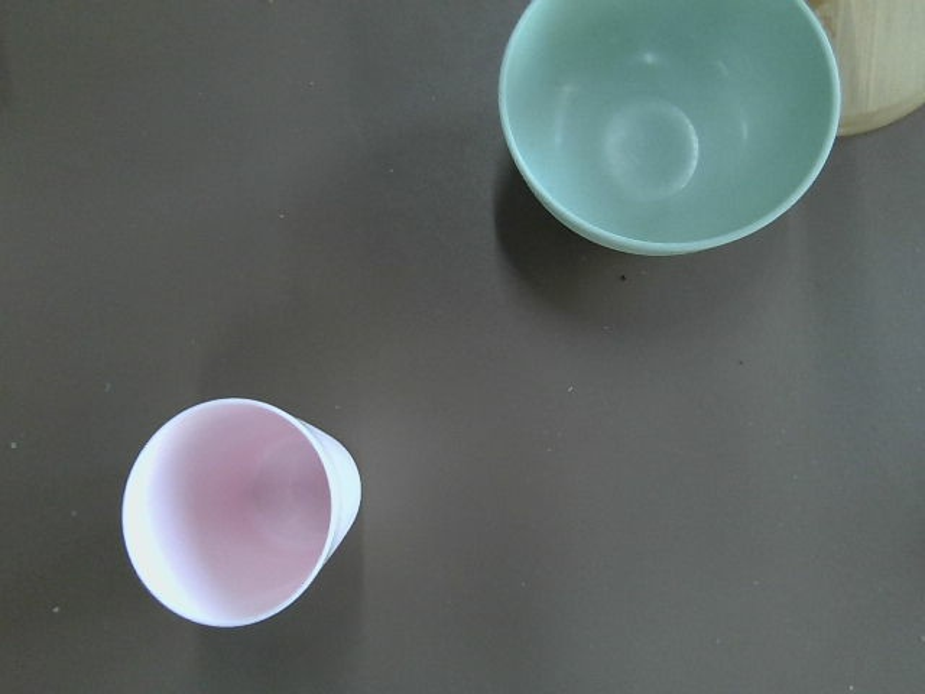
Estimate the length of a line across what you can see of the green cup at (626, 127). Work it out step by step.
Real size ~ 13.0 cm
Edges: (503, 127), (836, 127)
Apparent size = 836 - 503 = 333 px
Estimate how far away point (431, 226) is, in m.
0.326
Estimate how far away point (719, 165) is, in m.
0.302
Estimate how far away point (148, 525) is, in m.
0.237
